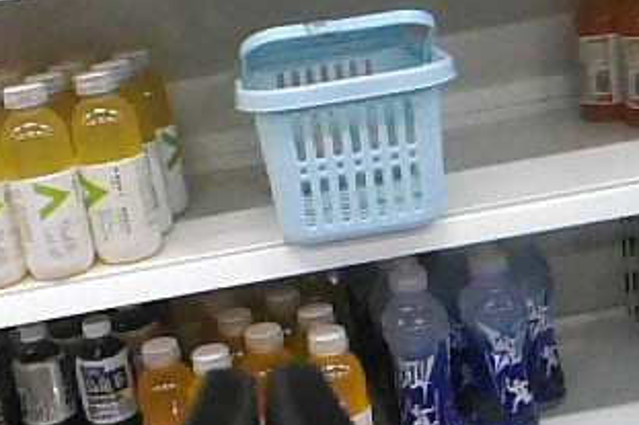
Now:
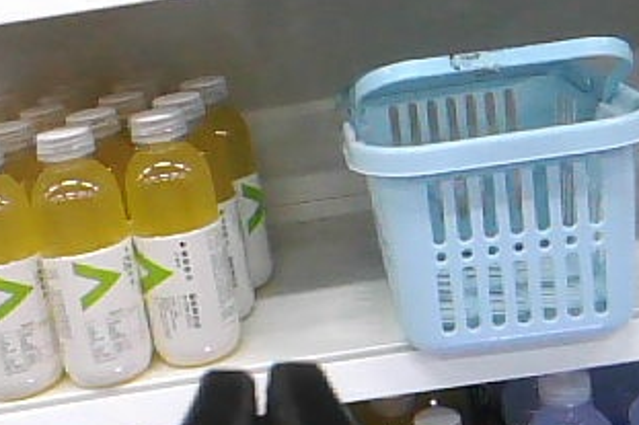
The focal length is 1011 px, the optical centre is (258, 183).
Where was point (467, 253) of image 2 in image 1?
[322, 168]
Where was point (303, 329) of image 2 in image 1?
[208, 238]
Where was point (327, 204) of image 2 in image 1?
[231, 157]
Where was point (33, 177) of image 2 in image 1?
[1, 122]
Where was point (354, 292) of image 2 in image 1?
[248, 214]
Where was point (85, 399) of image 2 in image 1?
[43, 289]
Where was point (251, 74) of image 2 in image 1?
[171, 52]
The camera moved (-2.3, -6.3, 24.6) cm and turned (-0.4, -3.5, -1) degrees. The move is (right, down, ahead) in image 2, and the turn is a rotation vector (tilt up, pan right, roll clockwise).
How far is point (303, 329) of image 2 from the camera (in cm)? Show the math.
Match in image 1: (208, 238)
Lens distortion: small
Without the rotation = (208, 238) rotated by (0.4, 3.5, 1) degrees = (269, 231)
Disparity in y = 231 − 329 = -98 px
Pixels from centre = 231 − 183 = 48 px
Depth = (focal length × move down − pixels from centre × move ahead) ÷ disparity = (1011 × (-6.3) − 48 × 24.6) ÷ (-98) = (-6369.3 − 1180.8) ÷ (-98) = -7550.1 ÷ (-98) = 77.0 cm
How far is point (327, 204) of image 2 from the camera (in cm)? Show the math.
Match in image 1: (231, 157)
Lens distortion: small
Without the rotation = (231, 157) rotated by (0.4, 3.5, 1) degrees = (293, 150)
Disparity in y = 150 − 204 = -54 px
Pixels from centre = 150 − 183 = -33 px
Depth = (focal length × move down − pixels from centre × move ahead) ÷ disparity = (1011 × (-6.3) − (-33) × 24.6) ÷ (-54) = (-6369.3 − (-811.8)) ÷ (-54) = -5557.5 ÷ (-54) = 102.9 cm
